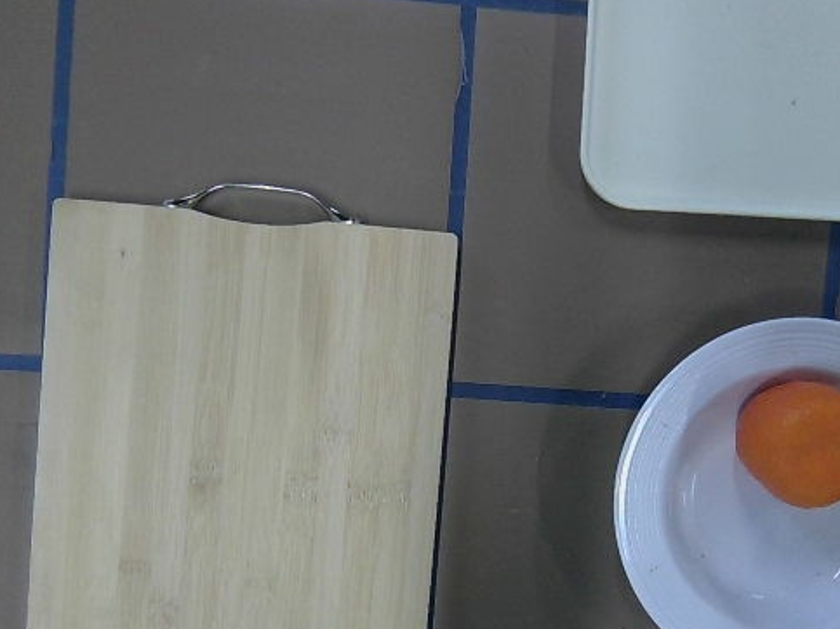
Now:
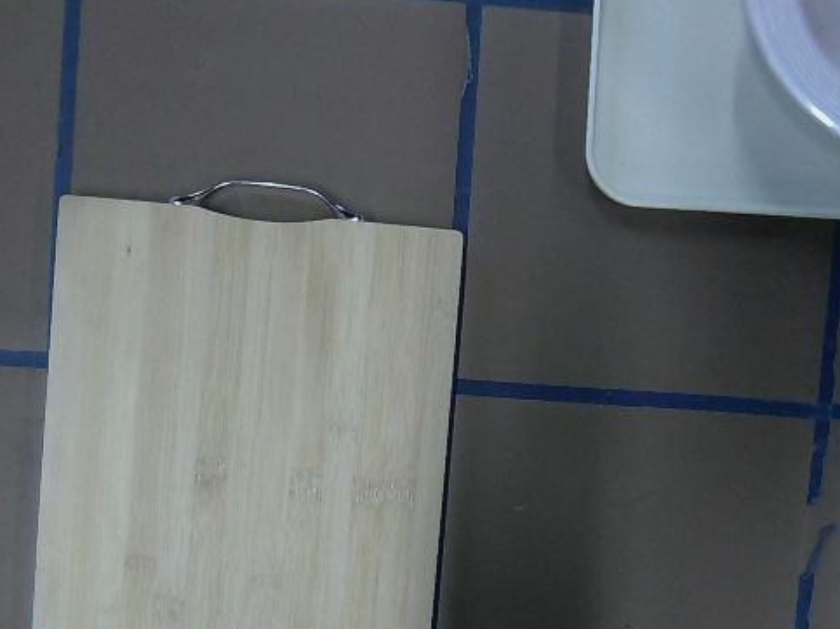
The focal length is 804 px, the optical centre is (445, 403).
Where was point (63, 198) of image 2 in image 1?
[57, 202]
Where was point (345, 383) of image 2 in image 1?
[339, 386]
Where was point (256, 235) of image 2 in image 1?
[250, 238]
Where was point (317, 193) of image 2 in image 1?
[311, 196]
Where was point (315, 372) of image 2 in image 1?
[310, 375]
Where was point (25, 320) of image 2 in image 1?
[19, 324]
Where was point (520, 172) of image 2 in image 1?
[515, 175]
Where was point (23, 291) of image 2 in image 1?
[17, 294]
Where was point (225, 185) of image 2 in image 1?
[218, 188]
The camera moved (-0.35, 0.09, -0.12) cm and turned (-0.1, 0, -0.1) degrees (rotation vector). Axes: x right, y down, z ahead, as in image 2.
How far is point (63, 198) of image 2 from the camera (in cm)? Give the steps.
In image 1: (57, 202)
Lens distortion: small
With the camera's turn undone = (57, 202) rotated by (0.1, 0, 0.1) degrees = (57, 200)
Shift in x = 57 - 63 = -6 px, too small to triangulate
Depth ≈ 48.3 cm
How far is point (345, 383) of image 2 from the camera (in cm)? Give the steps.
In image 1: (339, 386)
Lens distortion: small
With the camera's turn undone = (339, 386) rotated by (0.1, 0, 0.1) degrees = (339, 384)
Shift in x = 339 - 345 = -6 px, too small to triangulate
Depth ≈ 48.9 cm
